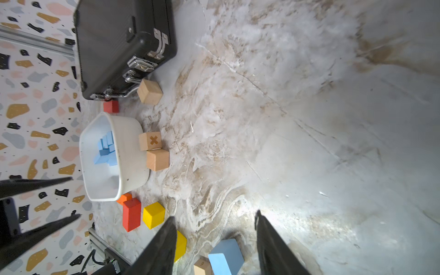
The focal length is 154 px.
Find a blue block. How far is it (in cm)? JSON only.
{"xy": [227, 250], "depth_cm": 19.6}
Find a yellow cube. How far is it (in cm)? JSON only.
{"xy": [153, 215], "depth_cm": 29.1}
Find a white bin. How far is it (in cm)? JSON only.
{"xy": [130, 157], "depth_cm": 29.1}
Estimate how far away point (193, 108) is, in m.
0.245
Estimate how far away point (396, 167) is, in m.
0.120
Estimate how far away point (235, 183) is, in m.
0.207
